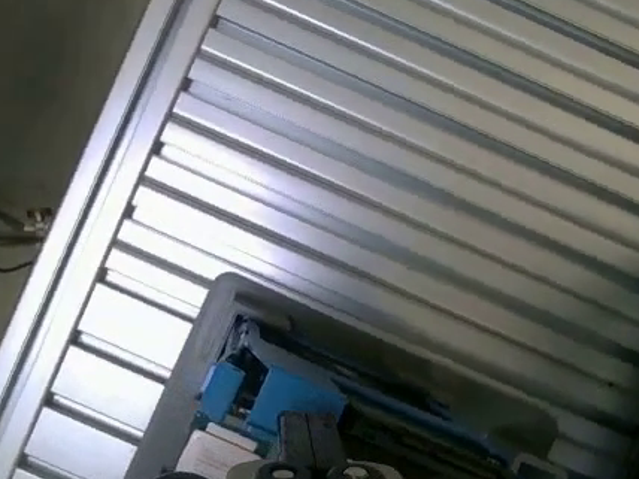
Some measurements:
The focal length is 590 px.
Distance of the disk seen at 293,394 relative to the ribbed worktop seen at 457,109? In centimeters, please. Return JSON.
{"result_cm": 22.6}
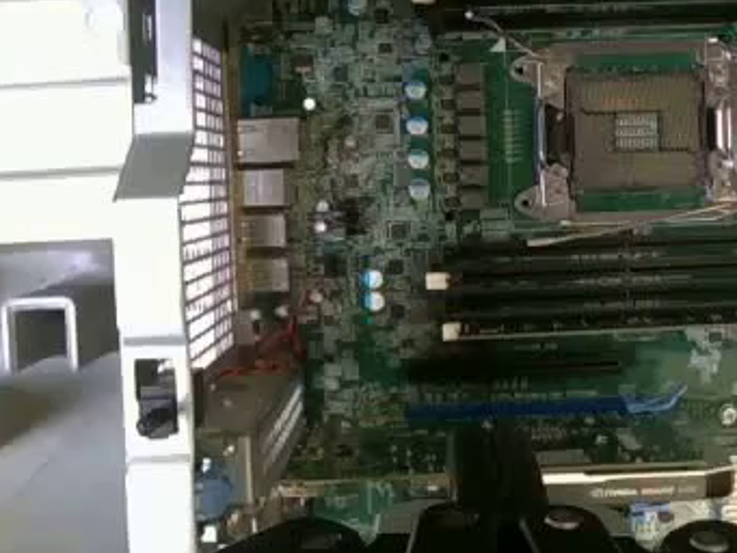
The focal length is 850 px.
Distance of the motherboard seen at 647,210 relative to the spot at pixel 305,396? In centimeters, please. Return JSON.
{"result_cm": 16.4}
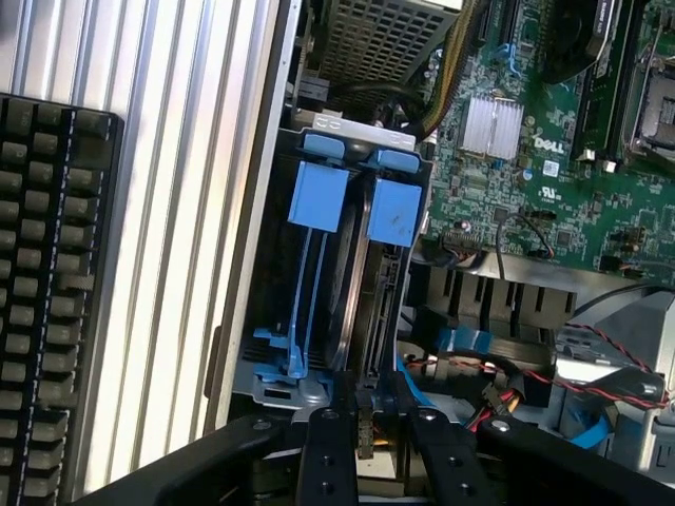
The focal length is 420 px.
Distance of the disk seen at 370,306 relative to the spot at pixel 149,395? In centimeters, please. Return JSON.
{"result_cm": 23.3}
